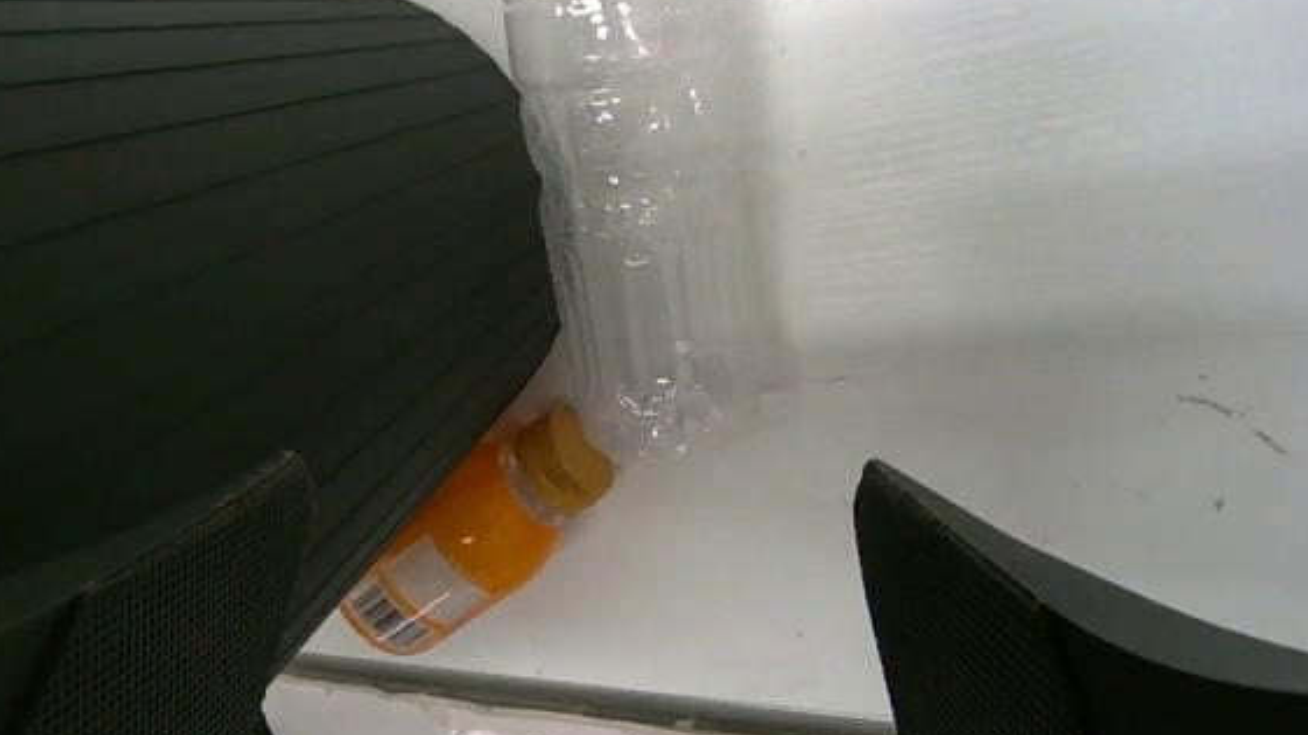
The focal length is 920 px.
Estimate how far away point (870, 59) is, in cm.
27.1
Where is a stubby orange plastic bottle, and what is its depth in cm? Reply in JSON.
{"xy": [483, 533], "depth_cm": 34.4}
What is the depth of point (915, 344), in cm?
30.3
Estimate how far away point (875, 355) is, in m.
0.31
